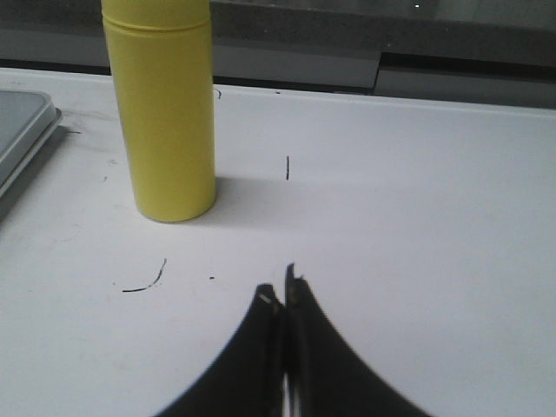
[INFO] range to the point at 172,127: 272 mm.
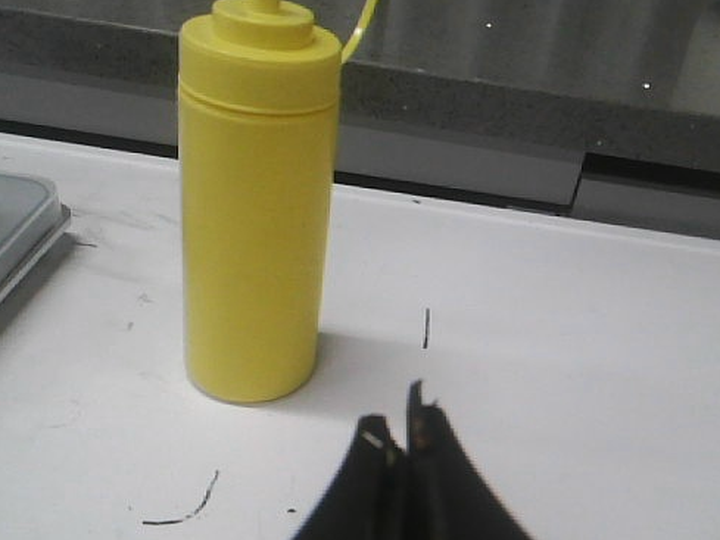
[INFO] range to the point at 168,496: 292 mm.
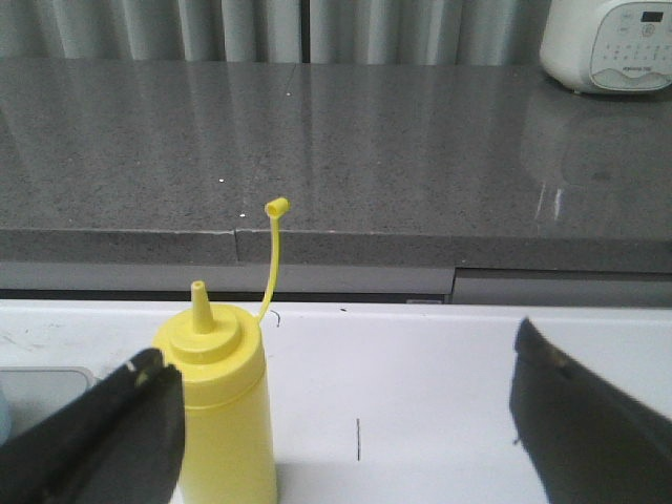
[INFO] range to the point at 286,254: 517 mm.
